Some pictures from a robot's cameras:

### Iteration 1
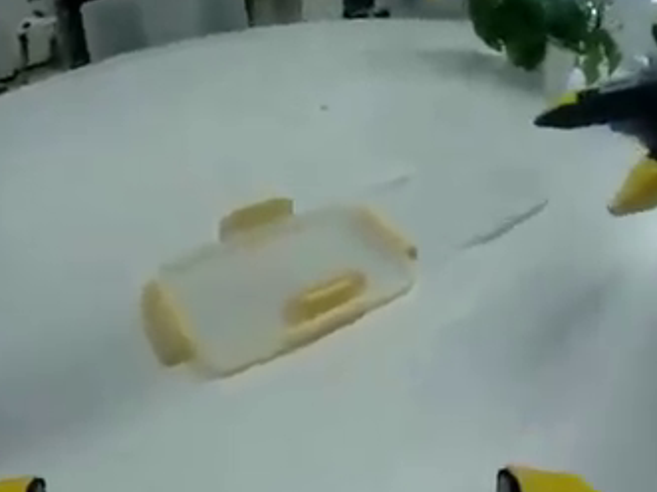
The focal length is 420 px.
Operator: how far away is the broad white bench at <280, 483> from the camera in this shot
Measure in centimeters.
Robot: 19.0 cm
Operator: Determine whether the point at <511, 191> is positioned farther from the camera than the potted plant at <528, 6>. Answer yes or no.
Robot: No
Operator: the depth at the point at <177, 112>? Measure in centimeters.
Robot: 54.0 cm
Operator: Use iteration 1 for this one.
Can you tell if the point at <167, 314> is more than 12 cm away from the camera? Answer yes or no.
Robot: Yes

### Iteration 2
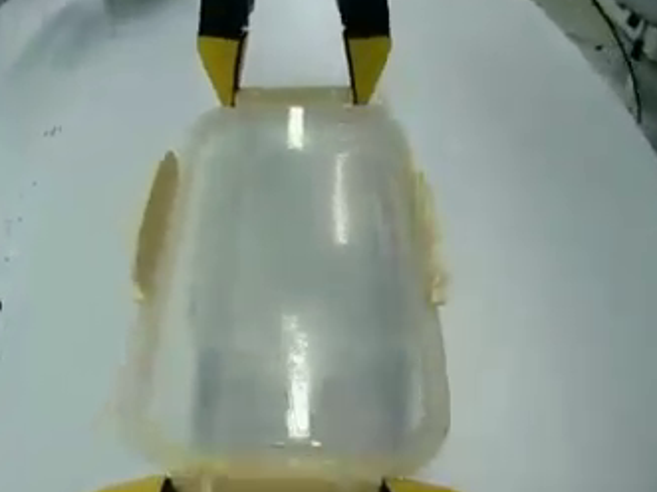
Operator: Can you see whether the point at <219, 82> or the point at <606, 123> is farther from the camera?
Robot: The point at <606, 123>

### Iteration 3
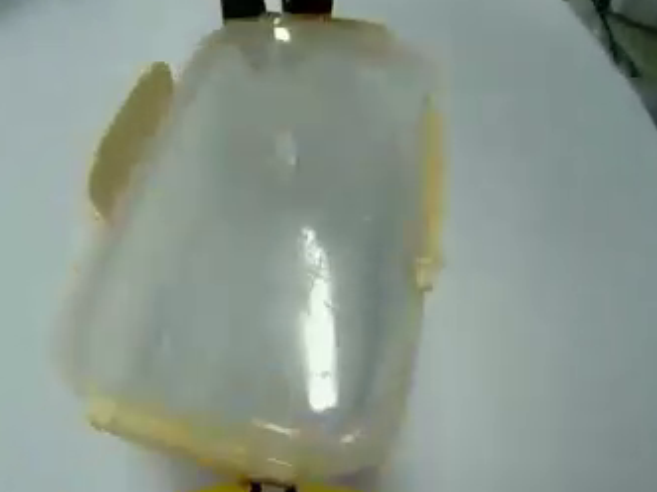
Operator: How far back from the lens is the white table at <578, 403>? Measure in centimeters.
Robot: 17.2 cm
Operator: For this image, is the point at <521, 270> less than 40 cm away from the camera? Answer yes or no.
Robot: Yes
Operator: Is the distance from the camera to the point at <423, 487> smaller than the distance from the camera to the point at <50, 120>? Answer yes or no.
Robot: Yes

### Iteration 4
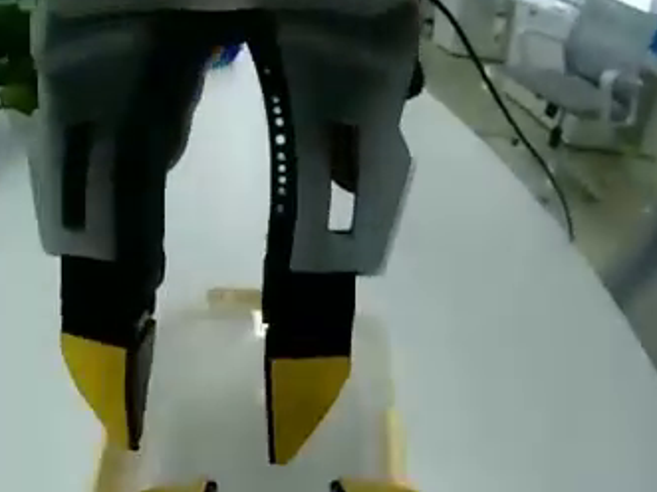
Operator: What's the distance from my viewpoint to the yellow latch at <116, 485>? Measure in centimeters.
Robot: 17.8 cm

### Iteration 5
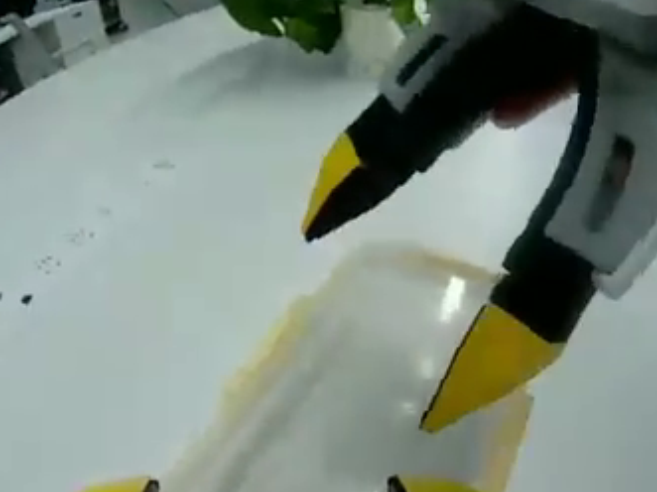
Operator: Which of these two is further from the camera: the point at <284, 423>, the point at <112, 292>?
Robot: The point at <112, 292>

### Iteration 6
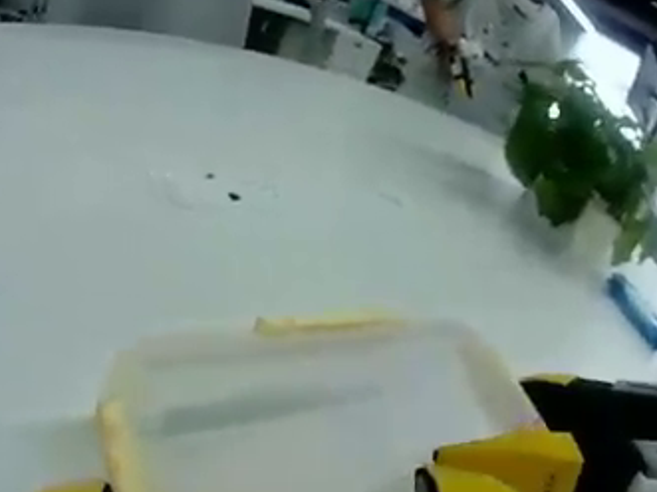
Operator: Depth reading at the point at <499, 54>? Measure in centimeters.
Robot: 125.3 cm
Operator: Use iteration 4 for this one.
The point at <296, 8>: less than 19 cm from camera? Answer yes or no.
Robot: Yes
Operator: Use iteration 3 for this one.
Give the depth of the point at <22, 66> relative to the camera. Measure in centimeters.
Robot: 27.6 cm
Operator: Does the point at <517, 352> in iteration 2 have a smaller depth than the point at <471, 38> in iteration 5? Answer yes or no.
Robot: No
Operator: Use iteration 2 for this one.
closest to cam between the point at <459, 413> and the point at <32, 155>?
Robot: The point at <459, 413>
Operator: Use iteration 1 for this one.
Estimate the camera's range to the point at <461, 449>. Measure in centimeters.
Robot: 21.2 cm
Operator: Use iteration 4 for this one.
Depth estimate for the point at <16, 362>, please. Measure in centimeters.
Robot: 22.3 cm
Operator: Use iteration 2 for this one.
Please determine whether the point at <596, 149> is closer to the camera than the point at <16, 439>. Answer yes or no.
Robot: No
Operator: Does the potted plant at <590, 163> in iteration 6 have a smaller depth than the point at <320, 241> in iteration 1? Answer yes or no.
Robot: No
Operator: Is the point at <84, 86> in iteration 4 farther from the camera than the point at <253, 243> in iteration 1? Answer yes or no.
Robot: No
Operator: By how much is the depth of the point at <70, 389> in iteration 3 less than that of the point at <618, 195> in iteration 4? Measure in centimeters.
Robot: 173.5 cm
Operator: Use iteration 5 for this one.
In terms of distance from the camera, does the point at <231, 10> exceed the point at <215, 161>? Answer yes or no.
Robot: Yes
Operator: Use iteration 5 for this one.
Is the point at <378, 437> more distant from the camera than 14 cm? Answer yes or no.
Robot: Yes
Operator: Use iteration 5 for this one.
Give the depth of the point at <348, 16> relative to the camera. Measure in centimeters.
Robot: 55.0 cm
